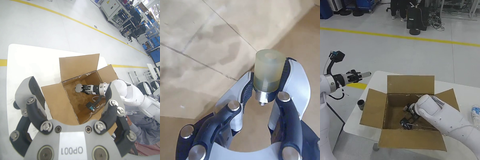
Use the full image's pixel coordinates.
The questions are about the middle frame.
width (the small yellowish translucent cylinder at pixel 268,69) (centimeters): 2.3
the small yellowish translucent cylinder at pixel 268,69 measured length (centimeters): 3.8
